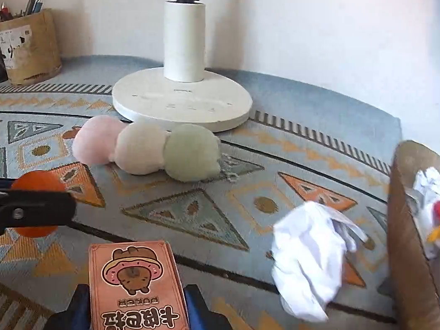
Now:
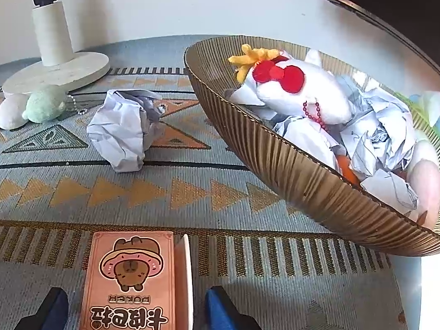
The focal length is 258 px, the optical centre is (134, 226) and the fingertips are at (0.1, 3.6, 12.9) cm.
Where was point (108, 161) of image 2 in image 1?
[281, 294]
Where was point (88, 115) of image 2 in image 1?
[242, 188]
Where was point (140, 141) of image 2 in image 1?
[333, 293]
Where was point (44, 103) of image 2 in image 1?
[192, 157]
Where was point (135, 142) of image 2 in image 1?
[328, 294]
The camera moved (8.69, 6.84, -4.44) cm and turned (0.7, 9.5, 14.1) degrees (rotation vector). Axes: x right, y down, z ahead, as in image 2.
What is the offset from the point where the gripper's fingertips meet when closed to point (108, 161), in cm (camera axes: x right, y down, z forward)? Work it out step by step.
Match in image 1: (281, 294)
Lens distortion: too large to triangulate
Depth ~ 17.2 cm
Right of the camera = (x - centre x) * depth / focal length = (108 - 134) * 17.2 / 258 = -1.7 cm
Down from the camera = (y - centre y) * depth / focal length = (161 - 226) * 17.2 / 258 = -4.3 cm
From the fingertips = (right, down, depth) - fingertips = (-1.7, -4.3, 17.2) - (0.1, 3.6, 12.9) = (-1.8, -7.9, 4.3) cm
Would closing now pinch that exact spot? no
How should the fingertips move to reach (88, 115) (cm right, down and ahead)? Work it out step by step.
Match in image 1: (242, 188)
Lens distortion: too large to triangulate
Depth ~ 23.9 cm
Right of the camera ~ -4.7 cm
Down from the camera ~ -11.1 cm
From the fingertips = (right, down, depth) - fingertips = (-4.7, -11.1, 23.9) - (0.1, 3.6, 12.9) = (-4.8, -14.7, 11.0) cm
Would closing now pinch that exact spot? no
